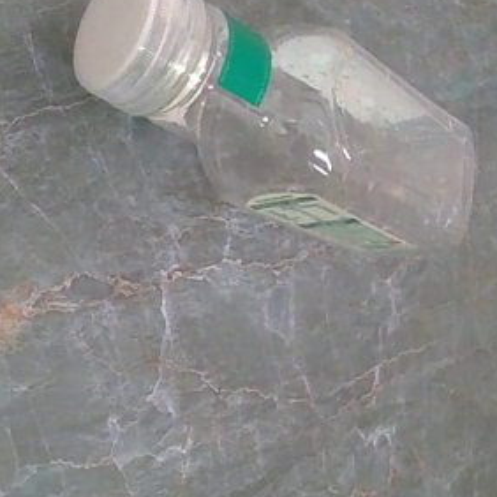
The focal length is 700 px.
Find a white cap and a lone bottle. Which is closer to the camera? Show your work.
White cap: pixel (141, 39), depth ~ 18.4 cm
Lone bottle: pixel (335, 148), depth ~ 22.1 cm
Compare the depths: 18.4 < 22.1
Answer: white cap
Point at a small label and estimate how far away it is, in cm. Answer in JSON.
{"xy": [325, 215], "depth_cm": 25.0}
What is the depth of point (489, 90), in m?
0.427
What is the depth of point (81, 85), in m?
0.222
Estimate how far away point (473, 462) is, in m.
0.396
